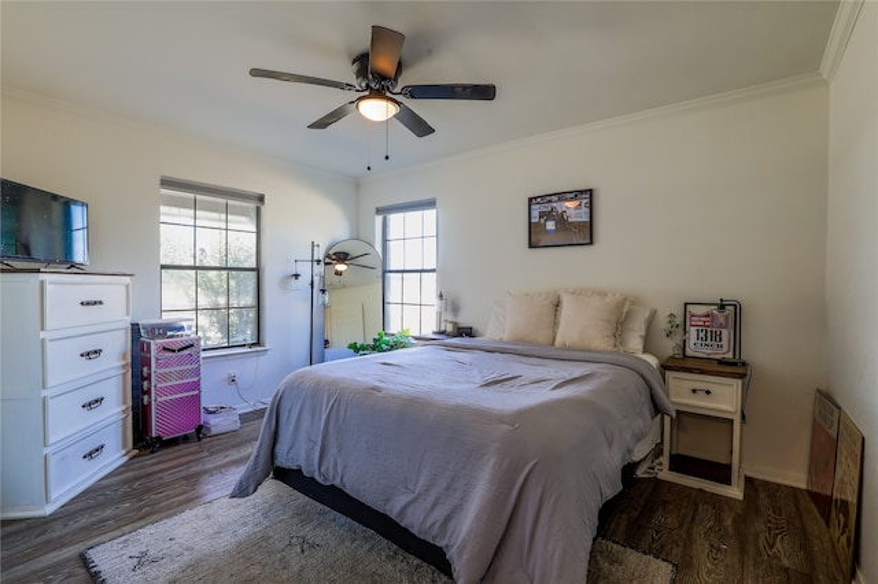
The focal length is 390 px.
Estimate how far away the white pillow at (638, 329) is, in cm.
284.2
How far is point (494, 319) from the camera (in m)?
3.482
